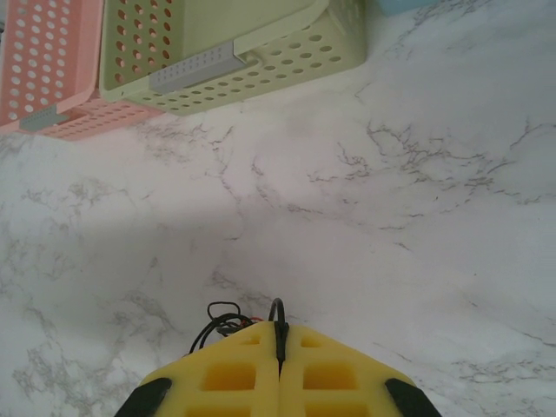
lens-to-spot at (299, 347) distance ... 7.7 centimetres
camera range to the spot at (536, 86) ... 19.2 centimetres
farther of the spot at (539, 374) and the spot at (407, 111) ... the spot at (407, 111)
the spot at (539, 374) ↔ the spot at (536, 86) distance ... 15.8 centimetres
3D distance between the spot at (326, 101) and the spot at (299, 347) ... 22.1 centimetres
